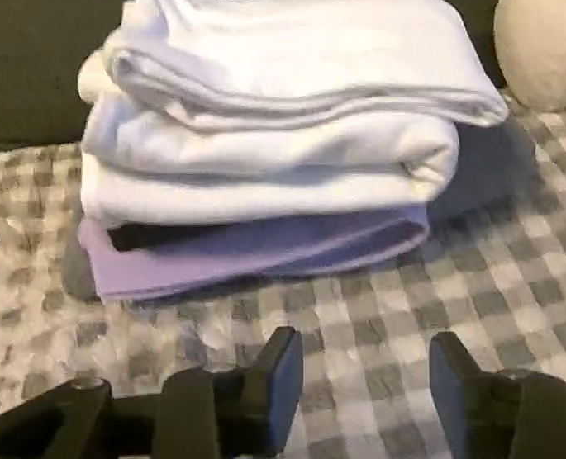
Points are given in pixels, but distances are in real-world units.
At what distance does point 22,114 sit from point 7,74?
1.55 inches

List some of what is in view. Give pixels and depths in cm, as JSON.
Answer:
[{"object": "white garments", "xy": [274, 115], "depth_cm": 25.7}]

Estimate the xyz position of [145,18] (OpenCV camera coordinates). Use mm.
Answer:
(-71, -105, 292)

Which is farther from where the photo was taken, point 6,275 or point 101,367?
point 6,275

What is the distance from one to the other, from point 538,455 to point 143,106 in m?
0.230

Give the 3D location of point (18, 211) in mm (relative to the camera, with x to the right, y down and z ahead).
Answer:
(-198, -11, 429)

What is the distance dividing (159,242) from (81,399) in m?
0.230

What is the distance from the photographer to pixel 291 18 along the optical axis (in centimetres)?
30.5

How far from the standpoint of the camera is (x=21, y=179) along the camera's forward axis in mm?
461

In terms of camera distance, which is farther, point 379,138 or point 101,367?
point 101,367

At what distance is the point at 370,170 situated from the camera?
0.273 m

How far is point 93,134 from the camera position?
0.834 ft

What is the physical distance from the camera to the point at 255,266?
31.0 centimetres

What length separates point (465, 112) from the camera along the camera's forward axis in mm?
257

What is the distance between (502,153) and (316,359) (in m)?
0.149

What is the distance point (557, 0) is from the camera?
372 mm

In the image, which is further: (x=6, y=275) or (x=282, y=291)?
(x=6, y=275)

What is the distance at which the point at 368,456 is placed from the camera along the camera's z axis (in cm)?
23.9
